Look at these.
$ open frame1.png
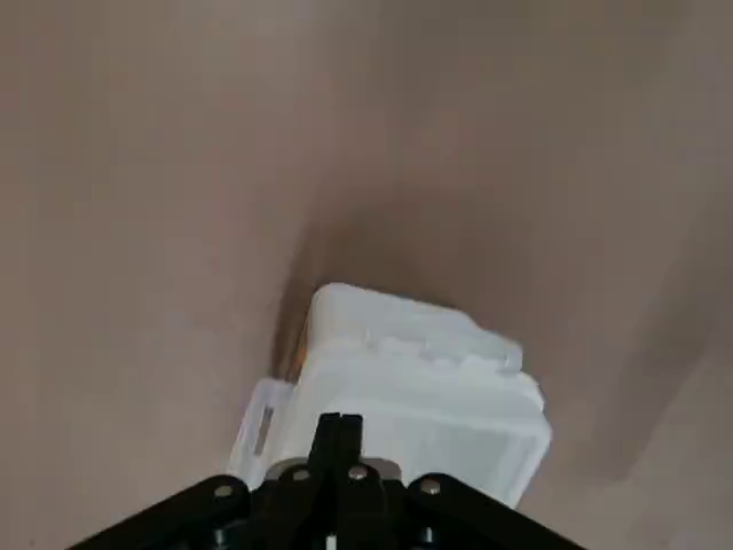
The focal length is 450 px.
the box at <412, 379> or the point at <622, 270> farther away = point at <622, 270>
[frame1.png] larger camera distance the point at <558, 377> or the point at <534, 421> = point at <558, 377>
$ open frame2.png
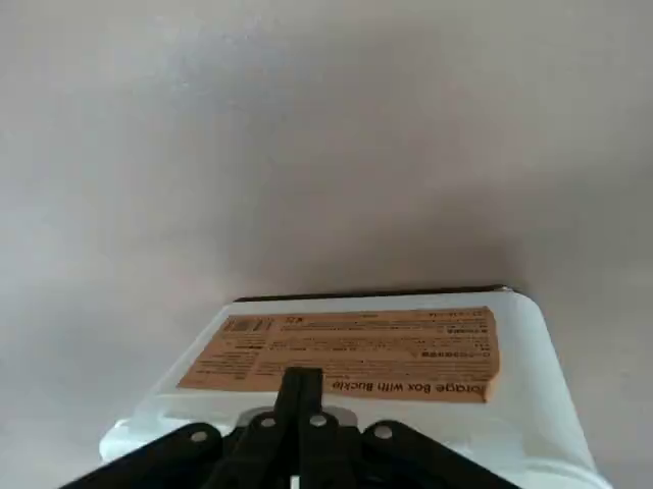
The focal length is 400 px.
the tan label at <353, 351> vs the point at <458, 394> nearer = point at <458, 394>
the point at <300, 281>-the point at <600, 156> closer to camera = point at <600, 156>
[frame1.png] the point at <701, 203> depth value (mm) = 353
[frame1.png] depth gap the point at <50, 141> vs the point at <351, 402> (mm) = 61
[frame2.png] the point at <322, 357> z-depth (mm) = 194
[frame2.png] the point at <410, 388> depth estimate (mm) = 164
